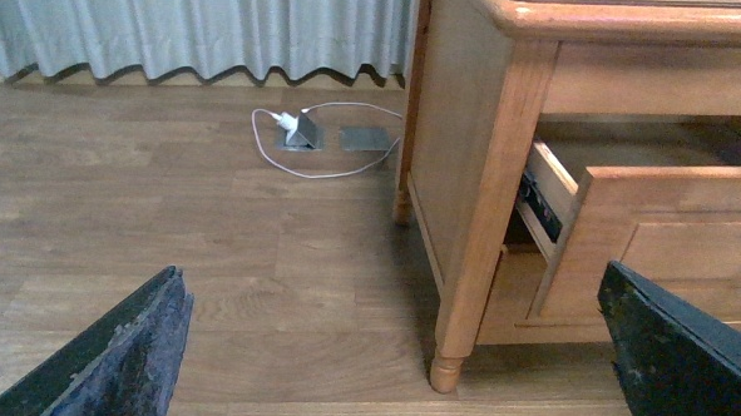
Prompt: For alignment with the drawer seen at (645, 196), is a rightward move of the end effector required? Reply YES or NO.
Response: YES

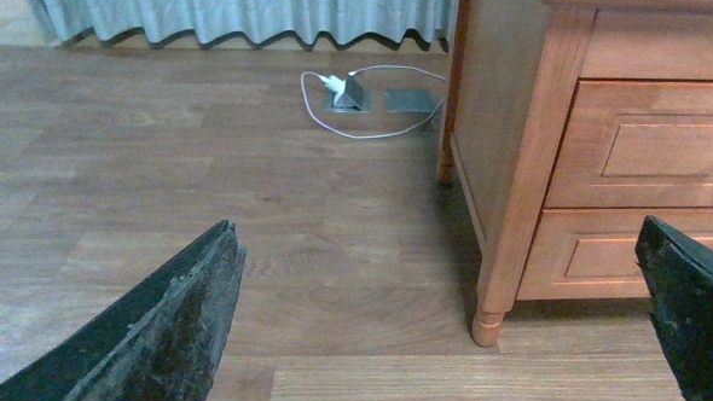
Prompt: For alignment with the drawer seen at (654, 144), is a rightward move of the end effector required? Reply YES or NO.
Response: YES

